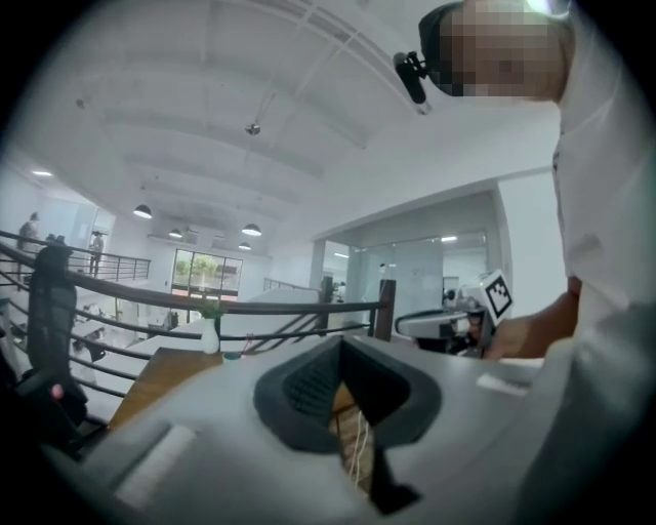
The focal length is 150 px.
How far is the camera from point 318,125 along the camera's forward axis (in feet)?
7.648

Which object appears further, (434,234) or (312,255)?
(312,255)

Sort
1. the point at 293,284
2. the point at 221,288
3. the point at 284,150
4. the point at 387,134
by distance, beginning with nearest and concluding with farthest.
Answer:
the point at 387,134
the point at 284,150
the point at 293,284
the point at 221,288

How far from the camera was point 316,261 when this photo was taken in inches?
170.37

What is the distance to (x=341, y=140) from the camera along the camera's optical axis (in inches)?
104.82

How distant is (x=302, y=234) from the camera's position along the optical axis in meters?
4.283

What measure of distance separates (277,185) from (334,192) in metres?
2.175

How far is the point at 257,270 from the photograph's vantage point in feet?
23.605

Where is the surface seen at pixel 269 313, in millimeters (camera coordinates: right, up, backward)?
(-480, -386, -1052)

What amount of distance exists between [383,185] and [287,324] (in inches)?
112.20

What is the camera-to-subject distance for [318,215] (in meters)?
3.644

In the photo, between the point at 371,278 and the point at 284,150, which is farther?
the point at 371,278

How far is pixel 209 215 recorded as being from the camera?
18.953ft

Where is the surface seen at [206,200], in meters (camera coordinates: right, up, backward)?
(-4.756, 2.241, -4.571)

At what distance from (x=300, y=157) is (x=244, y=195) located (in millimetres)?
2675

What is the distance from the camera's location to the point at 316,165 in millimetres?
3518

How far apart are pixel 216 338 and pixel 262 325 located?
1.840 m

